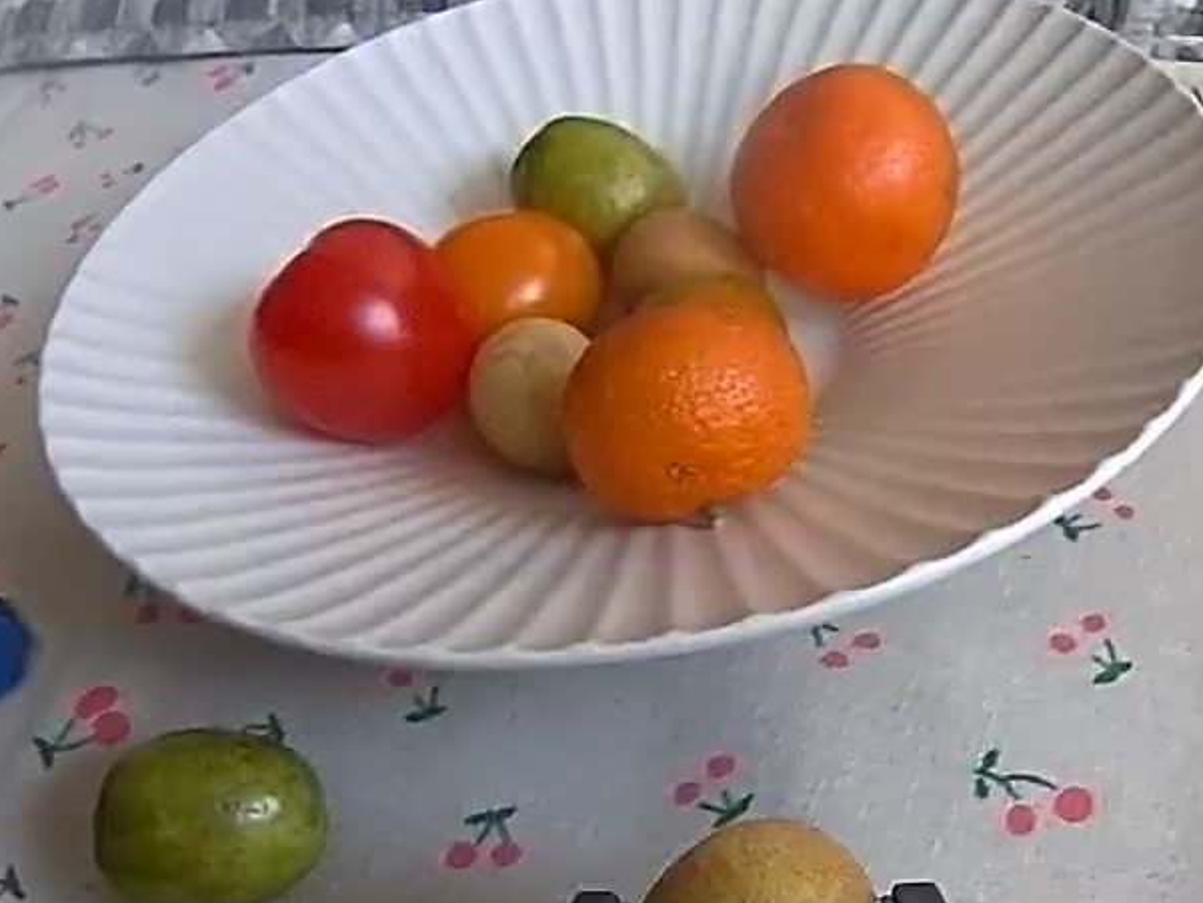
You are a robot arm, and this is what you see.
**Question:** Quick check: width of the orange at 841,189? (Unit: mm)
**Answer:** About 40 mm.

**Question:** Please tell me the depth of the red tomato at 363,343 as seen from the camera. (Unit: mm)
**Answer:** About 240 mm.

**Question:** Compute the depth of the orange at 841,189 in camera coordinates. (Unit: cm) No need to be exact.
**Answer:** About 26 cm.

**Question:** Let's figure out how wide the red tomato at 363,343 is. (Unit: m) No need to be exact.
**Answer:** About 0.04 m.

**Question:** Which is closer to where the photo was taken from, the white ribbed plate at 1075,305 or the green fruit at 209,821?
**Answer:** The green fruit.

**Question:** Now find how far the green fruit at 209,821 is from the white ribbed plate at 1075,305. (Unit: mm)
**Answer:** About 160 mm.

